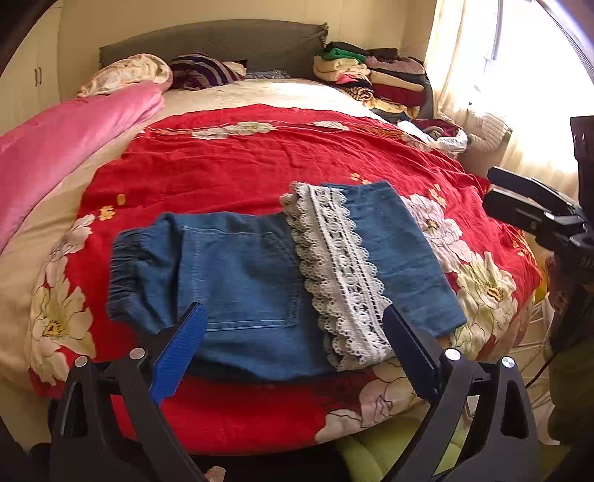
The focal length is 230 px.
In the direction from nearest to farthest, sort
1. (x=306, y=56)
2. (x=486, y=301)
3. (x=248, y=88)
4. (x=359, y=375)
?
(x=359, y=375) → (x=486, y=301) → (x=248, y=88) → (x=306, y=56)

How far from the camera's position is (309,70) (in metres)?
1.67

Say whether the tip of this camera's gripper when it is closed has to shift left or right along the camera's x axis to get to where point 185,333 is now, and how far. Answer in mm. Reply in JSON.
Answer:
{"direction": "left", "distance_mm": 47}

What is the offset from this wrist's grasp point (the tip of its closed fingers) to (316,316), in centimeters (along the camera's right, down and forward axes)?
(1.9, 3.1, 6.5)

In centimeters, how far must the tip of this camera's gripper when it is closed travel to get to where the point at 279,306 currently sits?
7.0

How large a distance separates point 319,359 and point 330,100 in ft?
3.71

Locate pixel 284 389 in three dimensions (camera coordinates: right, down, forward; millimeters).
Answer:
(-9, 122, 162)

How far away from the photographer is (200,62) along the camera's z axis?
109.5 centimetres

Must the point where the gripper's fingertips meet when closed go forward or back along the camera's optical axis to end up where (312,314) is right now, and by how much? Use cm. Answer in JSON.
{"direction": "forward", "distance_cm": 6.6}

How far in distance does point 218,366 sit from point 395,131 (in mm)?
731

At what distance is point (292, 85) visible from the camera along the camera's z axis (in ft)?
3.96

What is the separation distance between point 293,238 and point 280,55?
213.0 cm

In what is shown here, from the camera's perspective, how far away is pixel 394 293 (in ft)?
0.71

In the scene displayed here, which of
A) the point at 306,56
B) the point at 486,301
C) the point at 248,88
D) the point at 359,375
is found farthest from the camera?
the point at 306,56

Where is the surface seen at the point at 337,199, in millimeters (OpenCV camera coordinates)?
(52, -54, 272)

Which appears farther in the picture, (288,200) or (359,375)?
(288,200)

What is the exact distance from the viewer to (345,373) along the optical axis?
0.17 metres

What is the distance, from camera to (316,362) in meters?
0.17

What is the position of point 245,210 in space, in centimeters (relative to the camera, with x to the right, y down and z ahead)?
(-6.4, -4.3, 28.7)

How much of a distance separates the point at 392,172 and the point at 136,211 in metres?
0.47

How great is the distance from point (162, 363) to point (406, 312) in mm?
214

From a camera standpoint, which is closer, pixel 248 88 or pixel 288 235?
pixel 288 235

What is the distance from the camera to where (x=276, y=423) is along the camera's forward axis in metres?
0.14

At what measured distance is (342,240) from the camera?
232mm

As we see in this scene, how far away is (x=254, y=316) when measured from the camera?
0.17 meters

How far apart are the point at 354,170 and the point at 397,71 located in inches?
70.20
